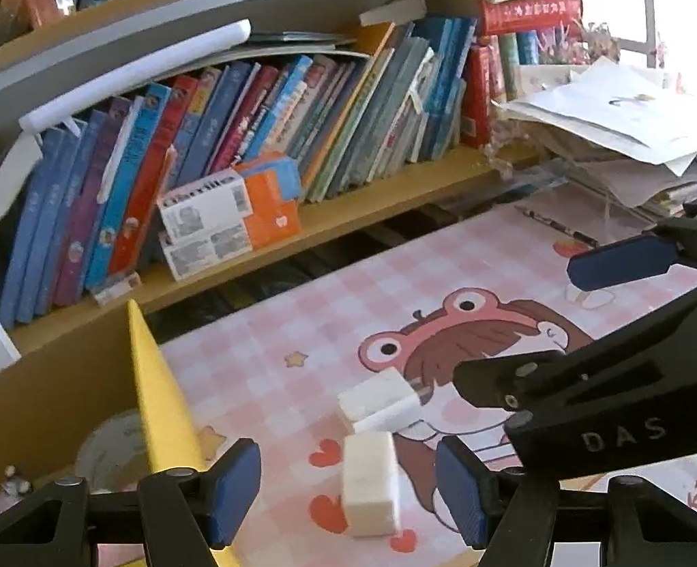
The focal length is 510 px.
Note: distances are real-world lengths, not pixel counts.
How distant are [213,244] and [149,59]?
0.202 meters

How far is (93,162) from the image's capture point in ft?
1.529

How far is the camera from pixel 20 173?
399mm

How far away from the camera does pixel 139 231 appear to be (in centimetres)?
51.4

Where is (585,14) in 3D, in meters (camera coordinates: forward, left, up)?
(0.654, -0.366, 0.428)

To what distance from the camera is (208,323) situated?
541 mm

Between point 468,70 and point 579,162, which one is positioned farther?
point 468,70

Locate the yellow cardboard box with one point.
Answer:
(157, 394)

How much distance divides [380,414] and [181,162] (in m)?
0.343

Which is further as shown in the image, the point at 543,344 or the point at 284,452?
the point at 543,344

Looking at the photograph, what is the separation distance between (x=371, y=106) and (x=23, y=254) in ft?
1.395

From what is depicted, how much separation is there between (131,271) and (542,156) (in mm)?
512

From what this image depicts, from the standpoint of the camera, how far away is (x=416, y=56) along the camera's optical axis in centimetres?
56.7

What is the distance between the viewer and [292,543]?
0.285m

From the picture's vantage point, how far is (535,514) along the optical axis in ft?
0.255

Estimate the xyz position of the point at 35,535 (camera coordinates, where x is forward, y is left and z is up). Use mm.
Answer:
(71, 57, -45)

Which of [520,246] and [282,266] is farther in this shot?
[282,266]

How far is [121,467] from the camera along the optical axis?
342 mm
